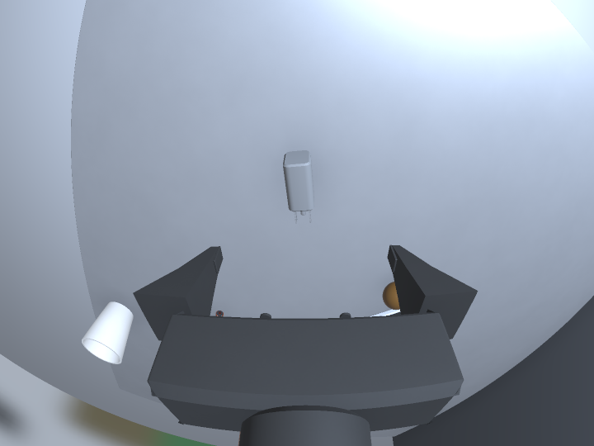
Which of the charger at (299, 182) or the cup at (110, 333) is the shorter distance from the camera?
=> The charger
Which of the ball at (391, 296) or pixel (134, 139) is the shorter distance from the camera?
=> Pixel (134, 139)
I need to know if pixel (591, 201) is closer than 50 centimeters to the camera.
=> Yes
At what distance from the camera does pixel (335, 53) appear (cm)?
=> Roughly 20.0 centimeters
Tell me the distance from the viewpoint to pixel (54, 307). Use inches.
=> Roughly 61.1 inches
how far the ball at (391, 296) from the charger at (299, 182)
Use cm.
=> Roughly 17.6 centimeters
